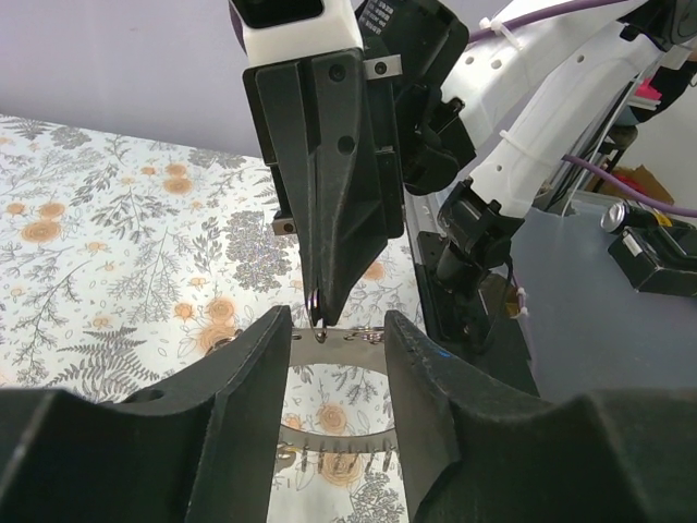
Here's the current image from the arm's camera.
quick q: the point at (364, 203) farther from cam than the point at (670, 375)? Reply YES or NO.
NO.
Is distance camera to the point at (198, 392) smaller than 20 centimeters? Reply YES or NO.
YES.
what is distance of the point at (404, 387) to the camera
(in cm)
About 9.9 centimeters.
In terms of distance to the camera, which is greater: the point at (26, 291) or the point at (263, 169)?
The point at (263, 169).
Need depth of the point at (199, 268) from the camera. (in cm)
About 51.2 centimeters.
